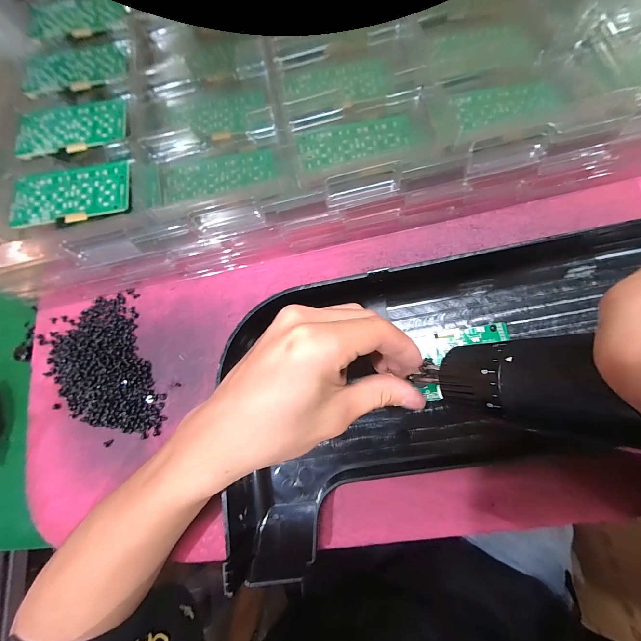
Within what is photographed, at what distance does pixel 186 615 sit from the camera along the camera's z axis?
22.5cm

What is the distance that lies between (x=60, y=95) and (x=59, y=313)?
0.645 feet

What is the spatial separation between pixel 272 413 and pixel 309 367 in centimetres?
3.0

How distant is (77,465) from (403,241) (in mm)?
337

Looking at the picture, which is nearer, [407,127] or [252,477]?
[252,477]

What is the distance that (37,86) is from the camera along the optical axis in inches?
10.33

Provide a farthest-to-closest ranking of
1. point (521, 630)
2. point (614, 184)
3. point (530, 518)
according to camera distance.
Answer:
point (521, 630) > point (614, 184) > point (530, 518)

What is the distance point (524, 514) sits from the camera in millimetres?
197

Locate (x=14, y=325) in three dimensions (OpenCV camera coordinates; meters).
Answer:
(-0.302, 0.005, 0.288)

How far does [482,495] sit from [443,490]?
2.6cm

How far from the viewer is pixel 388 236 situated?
258 mm

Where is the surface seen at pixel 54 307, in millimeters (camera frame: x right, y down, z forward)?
(-258, -12, 283)

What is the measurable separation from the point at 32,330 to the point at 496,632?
538mm

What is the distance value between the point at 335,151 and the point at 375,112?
0.182 feet

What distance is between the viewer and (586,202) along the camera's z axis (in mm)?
241

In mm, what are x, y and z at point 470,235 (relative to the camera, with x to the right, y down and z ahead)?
(129, -73, 250)

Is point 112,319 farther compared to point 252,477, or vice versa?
point 112,319

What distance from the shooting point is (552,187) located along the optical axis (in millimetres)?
242

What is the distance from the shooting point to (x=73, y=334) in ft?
0.87

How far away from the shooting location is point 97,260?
0.23 metres

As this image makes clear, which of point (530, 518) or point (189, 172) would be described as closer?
point (530, 518)

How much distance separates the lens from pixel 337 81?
0.26 metres

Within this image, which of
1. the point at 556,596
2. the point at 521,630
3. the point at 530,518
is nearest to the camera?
the point at 530,518
